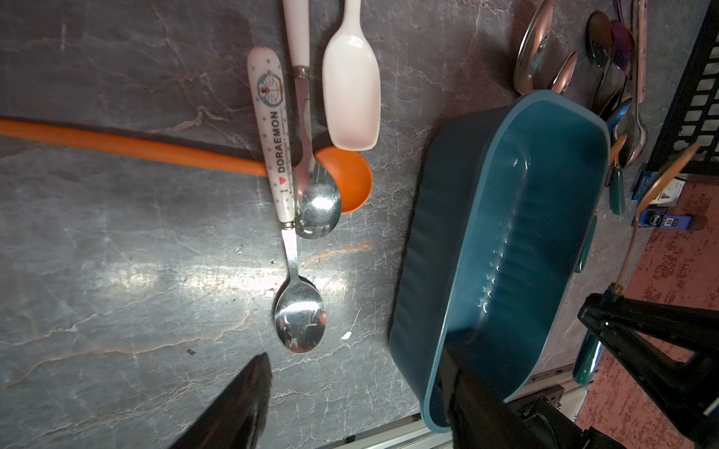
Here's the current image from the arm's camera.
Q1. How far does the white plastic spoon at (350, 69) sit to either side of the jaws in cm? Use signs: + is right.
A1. -0.3

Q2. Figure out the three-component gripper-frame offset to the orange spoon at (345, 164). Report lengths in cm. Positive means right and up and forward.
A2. (-0.7, 4.7, 9.4)

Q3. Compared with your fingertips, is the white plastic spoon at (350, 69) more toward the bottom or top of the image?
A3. Top.

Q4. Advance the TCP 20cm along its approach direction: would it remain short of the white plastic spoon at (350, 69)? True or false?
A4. False.

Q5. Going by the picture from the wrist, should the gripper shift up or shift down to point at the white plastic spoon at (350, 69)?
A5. up

